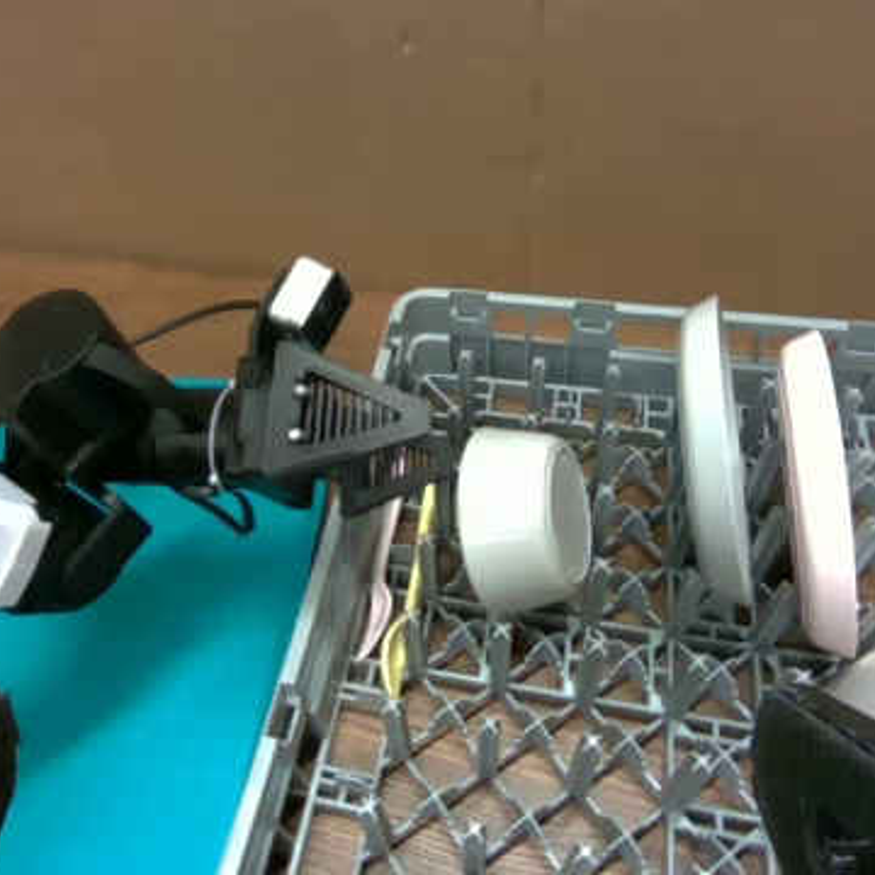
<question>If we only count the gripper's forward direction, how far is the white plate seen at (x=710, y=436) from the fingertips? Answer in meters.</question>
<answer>About 0.285m.</answer>
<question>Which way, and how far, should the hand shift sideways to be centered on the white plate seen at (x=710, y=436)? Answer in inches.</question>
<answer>Right by 6.4in.</answer>
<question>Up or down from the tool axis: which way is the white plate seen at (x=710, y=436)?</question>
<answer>Down.</answer>
